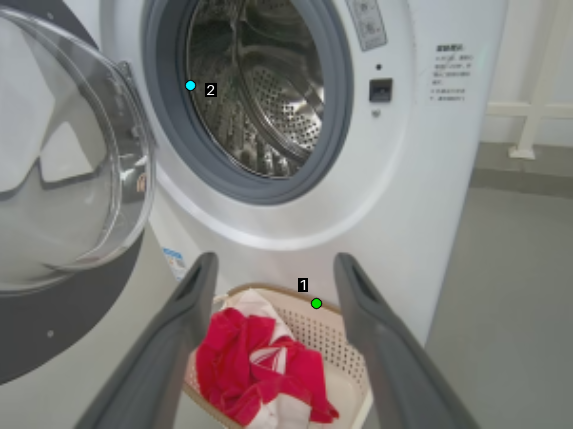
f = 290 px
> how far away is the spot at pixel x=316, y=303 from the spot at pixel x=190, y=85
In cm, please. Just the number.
45.4
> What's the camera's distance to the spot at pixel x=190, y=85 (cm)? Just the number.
54.1
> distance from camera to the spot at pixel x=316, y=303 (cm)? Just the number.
51.2
